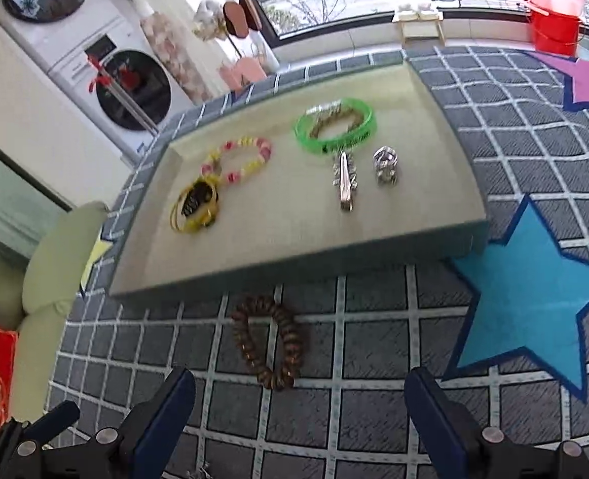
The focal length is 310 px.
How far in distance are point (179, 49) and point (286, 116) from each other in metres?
1.73

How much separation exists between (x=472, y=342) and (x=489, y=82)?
27.0 centimetres

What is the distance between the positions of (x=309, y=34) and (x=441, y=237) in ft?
6.57

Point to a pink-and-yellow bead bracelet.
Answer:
(238, 159)

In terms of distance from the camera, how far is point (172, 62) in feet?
5.01

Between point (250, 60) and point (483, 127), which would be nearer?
point (483, 127)

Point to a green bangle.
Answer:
(337,126)

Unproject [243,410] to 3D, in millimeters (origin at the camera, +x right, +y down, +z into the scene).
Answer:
(-31, 101, 166)

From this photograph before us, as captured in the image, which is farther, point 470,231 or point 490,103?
point 490,103

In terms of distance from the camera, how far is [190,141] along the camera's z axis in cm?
34.8

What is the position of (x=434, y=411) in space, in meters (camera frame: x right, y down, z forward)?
(0.042, 0.050, 0.076)

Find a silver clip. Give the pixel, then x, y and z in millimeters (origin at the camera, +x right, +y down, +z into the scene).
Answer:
(346, 181), at (38, -43, 222)

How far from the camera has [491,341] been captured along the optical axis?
13.4 centimetres

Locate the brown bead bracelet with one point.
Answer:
(269, 343)

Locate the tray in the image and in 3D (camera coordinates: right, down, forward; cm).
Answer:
(306, 260), at (0.7, 1.2, 17.5)

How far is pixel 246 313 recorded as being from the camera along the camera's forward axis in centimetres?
18.7

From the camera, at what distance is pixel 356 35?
1.59m

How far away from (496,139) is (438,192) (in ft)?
0.27

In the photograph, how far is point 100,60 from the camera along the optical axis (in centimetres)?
113.1

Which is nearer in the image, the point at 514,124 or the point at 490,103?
the point at 514,124

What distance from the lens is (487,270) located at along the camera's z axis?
15.6 cm

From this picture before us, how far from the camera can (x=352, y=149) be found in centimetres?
25.1
